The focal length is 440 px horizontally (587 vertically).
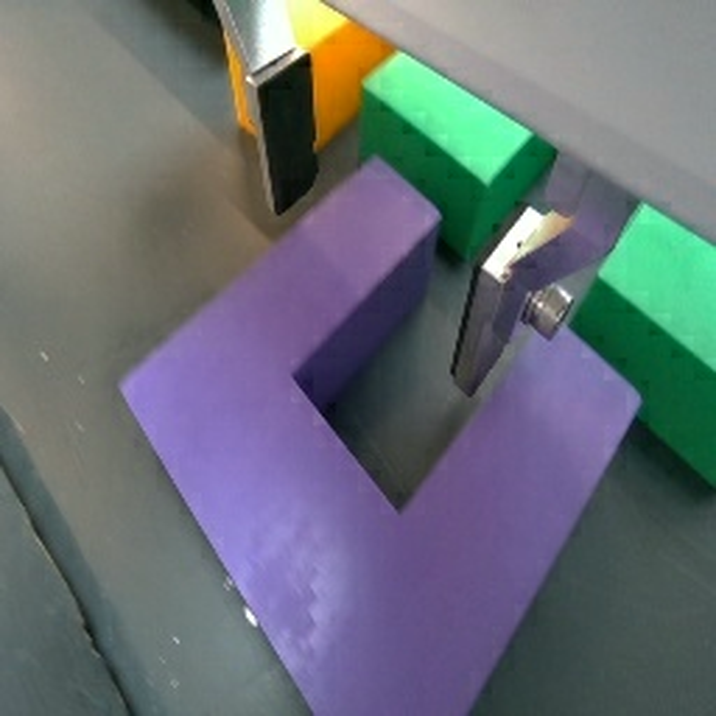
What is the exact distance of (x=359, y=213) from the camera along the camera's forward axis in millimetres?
140

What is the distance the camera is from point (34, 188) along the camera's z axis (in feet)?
0.61

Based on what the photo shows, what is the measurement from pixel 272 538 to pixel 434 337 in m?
0.08

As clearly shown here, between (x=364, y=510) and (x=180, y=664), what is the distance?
0.06 meters

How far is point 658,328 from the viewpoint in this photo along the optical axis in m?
0.13

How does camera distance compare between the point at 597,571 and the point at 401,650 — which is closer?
the point at 401,650

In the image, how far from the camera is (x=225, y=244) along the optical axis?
17.4 centimetres

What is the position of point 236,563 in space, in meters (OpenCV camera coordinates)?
(-0.025, 0.035, 0.097)

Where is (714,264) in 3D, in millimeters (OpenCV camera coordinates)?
(113, -22, 134)

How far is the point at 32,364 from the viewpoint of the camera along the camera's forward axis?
15.1 cm

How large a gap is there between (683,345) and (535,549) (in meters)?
0.07

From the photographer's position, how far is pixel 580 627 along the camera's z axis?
121mm

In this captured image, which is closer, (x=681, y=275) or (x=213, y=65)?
(x=681, y=275)

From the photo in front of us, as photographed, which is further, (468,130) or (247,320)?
(468,130)

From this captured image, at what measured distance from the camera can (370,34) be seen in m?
0.19

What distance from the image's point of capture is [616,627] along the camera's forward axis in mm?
121

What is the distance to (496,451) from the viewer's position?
0.11 metres

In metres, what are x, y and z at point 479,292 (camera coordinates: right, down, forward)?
(0.035, -0.013, 0.119)

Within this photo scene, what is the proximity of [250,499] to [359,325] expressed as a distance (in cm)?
5.2

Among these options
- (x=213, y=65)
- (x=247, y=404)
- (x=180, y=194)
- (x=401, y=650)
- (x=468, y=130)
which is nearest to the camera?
(x=401, y=650)

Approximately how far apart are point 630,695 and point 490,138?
0.443 feet

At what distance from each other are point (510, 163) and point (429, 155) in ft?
0.09

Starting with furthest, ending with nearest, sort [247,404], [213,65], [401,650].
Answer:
[213,65] → [247,404] → [401,650]
